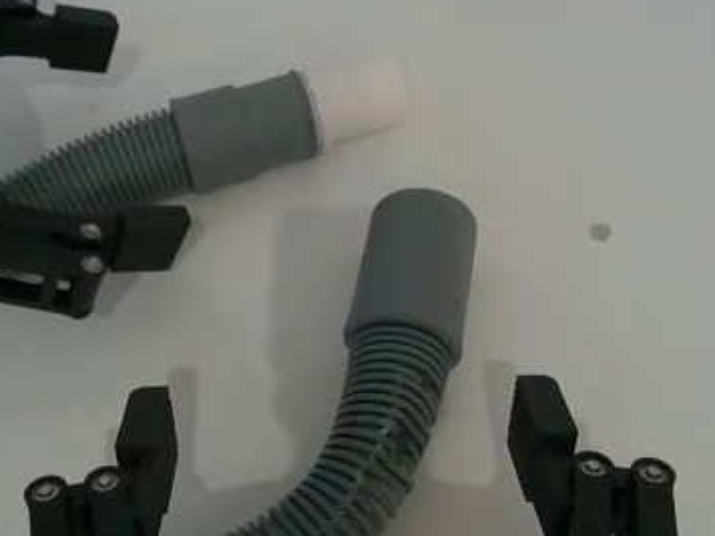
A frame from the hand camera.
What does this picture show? Two grey ribbed pieces with smooth end cuffs are on a pale surface, with black gripper fingers at the bottom and more black robot parts at the left.
Distance of the spot at (414, 263) from the lens? Roughly is fine. Tell me briefly. 17 cm from the camera.
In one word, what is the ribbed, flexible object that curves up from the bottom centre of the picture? Hose
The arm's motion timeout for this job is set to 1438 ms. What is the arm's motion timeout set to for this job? The motion timeout is set to 1438 ms.
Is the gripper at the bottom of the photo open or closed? The gripper is open.
What is the depth value of the surface at (13, 284)? Roughly is fine. Tell me briefly. It's about 16 cm away.
Figure out whether the surface at (645, 153) or the surface at (442, 518) is nearer the camera. Tell me briefly. The surface at (442, 518) is closer.
How far is the surface at (143, 432) away from the spot at (414, 263)? Roughly is fine. Tell me briefly. It's about 7 cm.
